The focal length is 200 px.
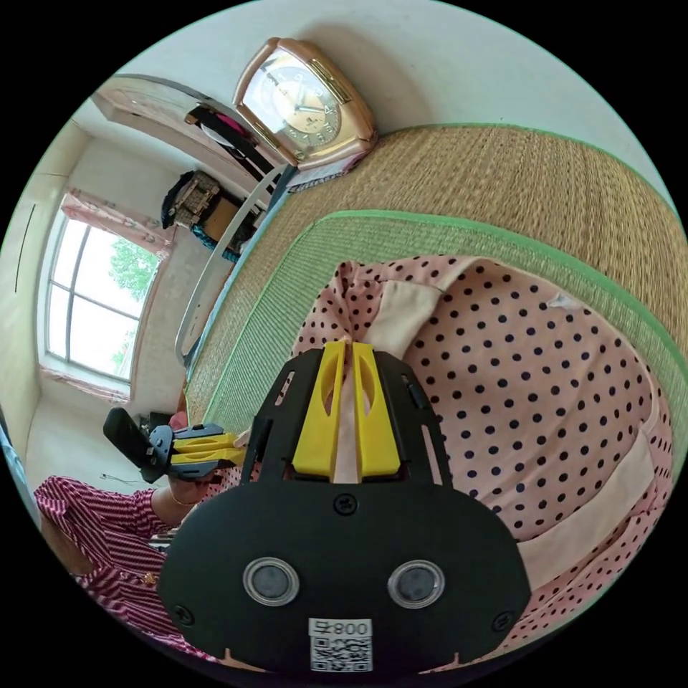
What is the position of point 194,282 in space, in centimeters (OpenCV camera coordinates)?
(-198.6, -88.6, 209.2)

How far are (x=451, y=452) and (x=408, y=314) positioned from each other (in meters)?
0.125

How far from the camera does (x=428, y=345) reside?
0.576 ft

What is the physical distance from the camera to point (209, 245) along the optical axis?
1.576 m

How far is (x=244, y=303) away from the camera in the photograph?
50.6 centimetres

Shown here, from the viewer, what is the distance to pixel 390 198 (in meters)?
0.258

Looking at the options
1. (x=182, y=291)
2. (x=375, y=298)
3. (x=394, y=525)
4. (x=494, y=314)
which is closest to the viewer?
(x=394, y=525)

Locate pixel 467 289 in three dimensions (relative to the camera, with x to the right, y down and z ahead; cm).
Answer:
(10.9, -5.6, 16.2)

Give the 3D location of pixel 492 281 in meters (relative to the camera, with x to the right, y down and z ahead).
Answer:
(0.129, -0.063, 0.148)

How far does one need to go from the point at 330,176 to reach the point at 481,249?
0.446 metres

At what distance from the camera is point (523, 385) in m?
0.118

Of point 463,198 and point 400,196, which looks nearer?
point 463,198

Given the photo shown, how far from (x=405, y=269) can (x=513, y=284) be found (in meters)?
0.104

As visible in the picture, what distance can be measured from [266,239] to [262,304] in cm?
27.5

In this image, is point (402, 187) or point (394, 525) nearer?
point (394, 525)

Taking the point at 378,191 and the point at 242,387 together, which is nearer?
the point at 378,191

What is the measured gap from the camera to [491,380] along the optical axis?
135mm

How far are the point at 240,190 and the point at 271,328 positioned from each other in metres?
1.775

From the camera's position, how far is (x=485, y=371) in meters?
0.140

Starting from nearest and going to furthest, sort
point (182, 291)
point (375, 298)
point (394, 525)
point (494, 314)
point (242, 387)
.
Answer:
point (394, 525) < point (494, 314) < point (375, 298) < point (242, 387) < point (182, 291)

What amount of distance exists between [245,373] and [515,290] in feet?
1.496

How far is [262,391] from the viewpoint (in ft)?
1.098

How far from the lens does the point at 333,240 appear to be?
314 mm
